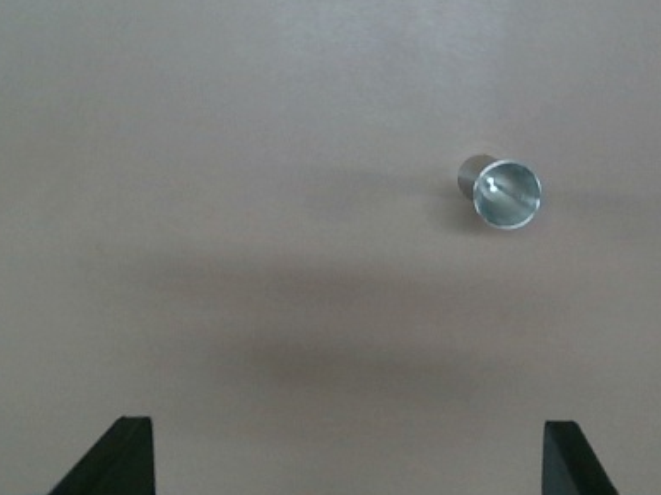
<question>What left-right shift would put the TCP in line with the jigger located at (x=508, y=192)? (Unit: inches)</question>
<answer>right: 3.6 inches</answer>
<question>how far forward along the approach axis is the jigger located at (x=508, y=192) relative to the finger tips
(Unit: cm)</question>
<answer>31.9 centimeters</answer>
